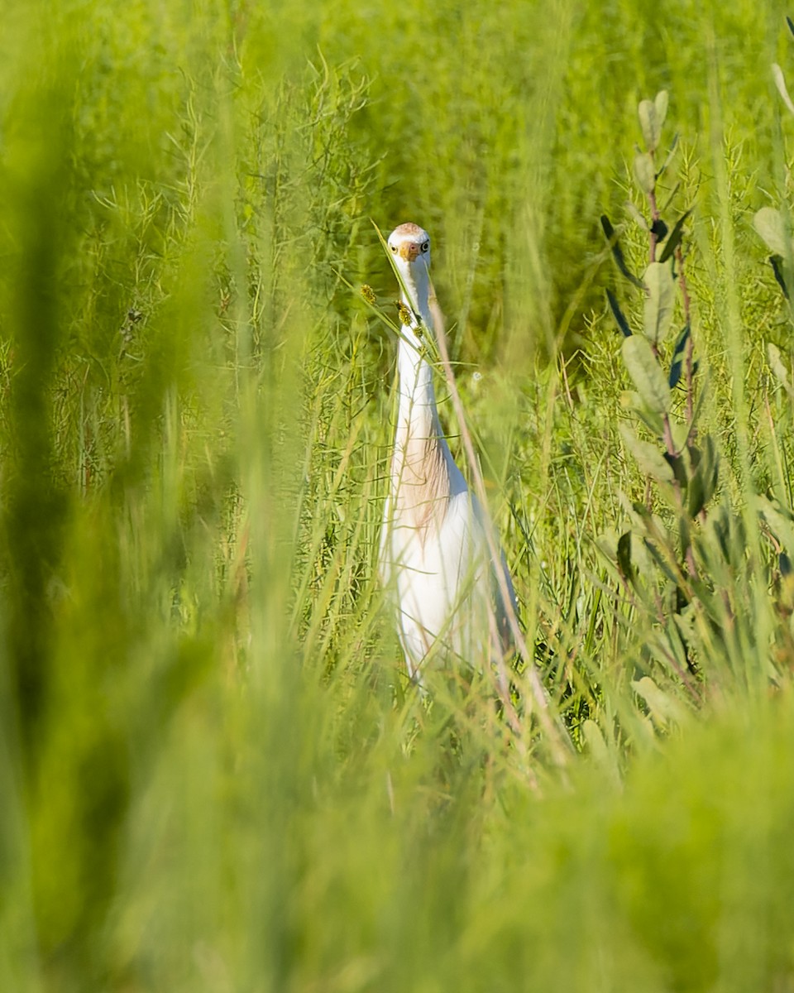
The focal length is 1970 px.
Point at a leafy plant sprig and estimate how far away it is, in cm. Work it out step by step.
Pixel: (665, 438)
Opposite edges: (650, 100), (655, 706)
Apparent span = √((655 − 650)² + (706 − 100)²) = 606 px
True span ≈ 51.8 cm
Depth = focal length × true span / apparent span = 1970 × 51.8 / 606 = 168.4 cm
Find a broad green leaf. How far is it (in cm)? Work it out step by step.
Pixel: (659, 301)
Opposite edges: (656, 343), (660, 262)
Apparent span = √((660 − 656)² + (343 − 262)²) = 81 px
True span ≈ 6.8 cm
Depth = focal length × true span / apparent span = 1970 × 6.8 / 81 = 165.4 cm
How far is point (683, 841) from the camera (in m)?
1.193
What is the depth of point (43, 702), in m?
1.178
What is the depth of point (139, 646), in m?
1.188
